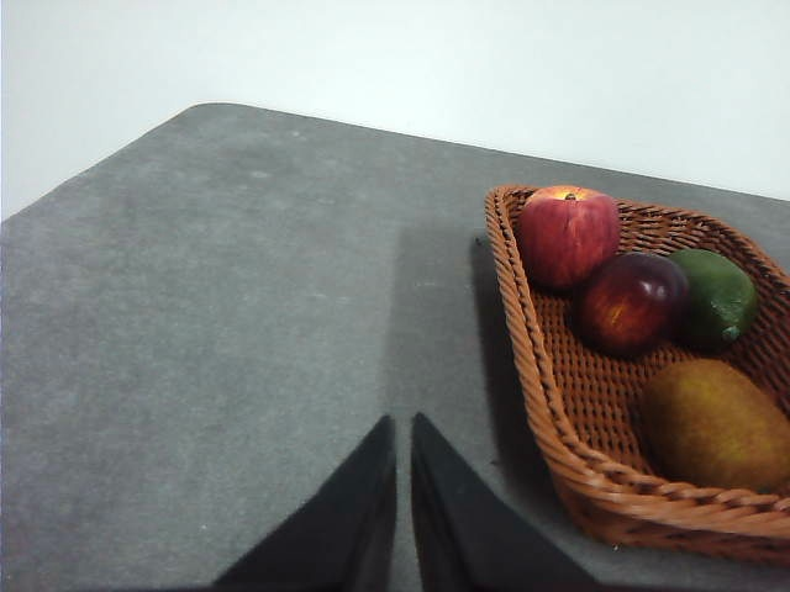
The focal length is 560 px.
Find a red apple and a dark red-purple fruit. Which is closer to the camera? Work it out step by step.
Red apple: pixel (568, 236), depth: about 36.7 cm
Dark red-purple fruit: pixel (630, 302), depth: about 32.2 cm
Compare the depths: 32.2 < 36.7
Closer to the camera: dark red-purple fruit
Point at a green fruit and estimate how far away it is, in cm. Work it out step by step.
Location: (716, 297)
Opposite edges: (710, 252), (723, 350)
Span in pixels = sqrt((723 - 710)^2 + (350 - 252)^2) = 99 px
Actual span: about 6.6 cm
Depth = focal length * actual span / span in pixels = 560 * 6.6 / 99 = 37.3 cm
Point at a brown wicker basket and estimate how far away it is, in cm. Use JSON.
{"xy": [580, 408], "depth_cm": 30.7}
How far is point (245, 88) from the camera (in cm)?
69.1
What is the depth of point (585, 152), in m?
0.717
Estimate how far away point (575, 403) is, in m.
0.311
